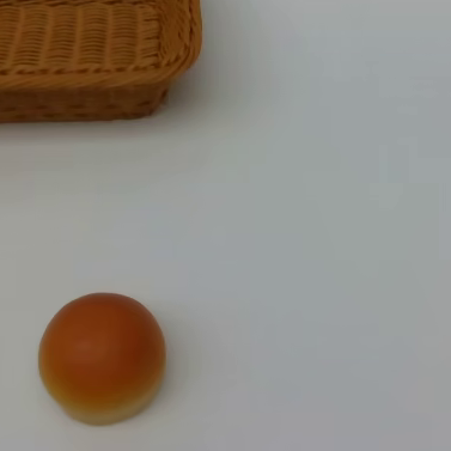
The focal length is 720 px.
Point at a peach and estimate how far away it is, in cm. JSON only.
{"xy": [102, 355], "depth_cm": 36.5}
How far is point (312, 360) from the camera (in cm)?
40.7
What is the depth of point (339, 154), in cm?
51.7
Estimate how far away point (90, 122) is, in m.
0.548
